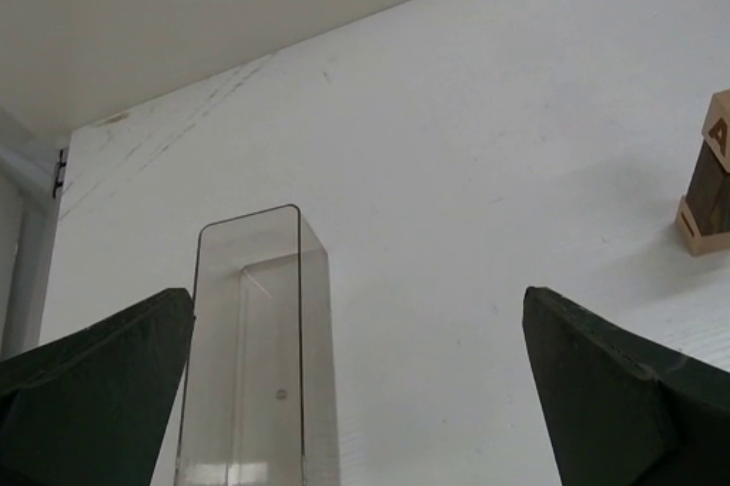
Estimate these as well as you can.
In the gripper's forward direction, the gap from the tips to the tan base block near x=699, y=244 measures 12.8cm.
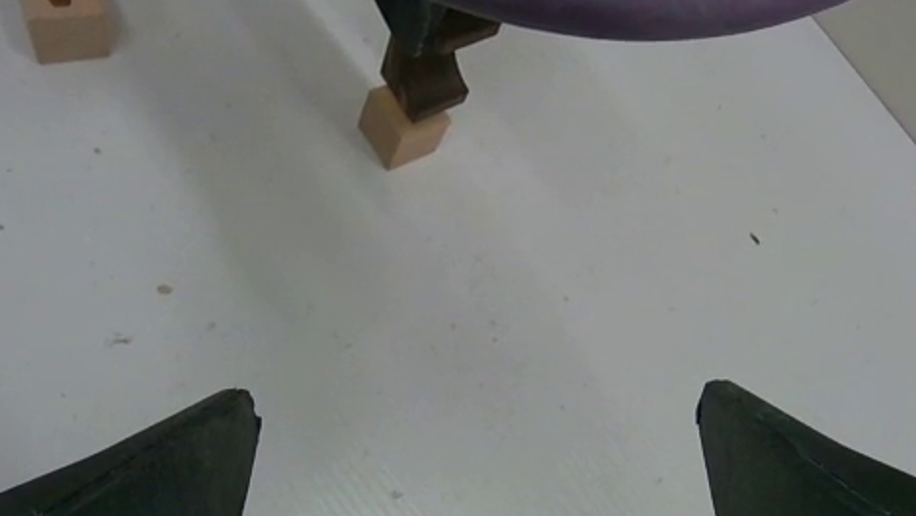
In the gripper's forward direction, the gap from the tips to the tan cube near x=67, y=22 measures 21.7cm.
